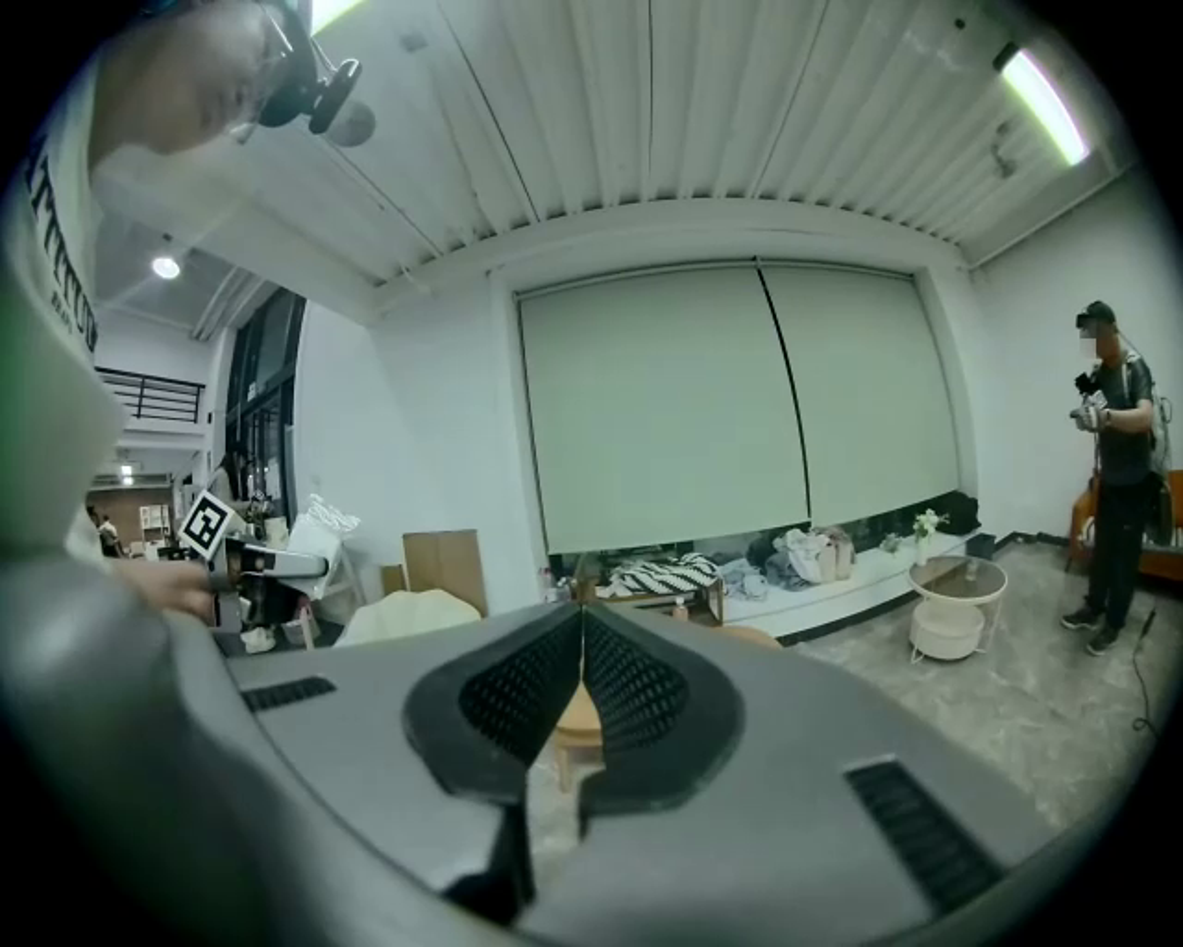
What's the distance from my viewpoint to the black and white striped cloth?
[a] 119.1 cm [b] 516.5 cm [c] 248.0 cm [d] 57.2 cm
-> a
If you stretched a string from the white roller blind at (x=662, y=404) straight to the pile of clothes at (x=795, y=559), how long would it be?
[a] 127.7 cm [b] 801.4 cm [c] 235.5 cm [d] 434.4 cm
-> a
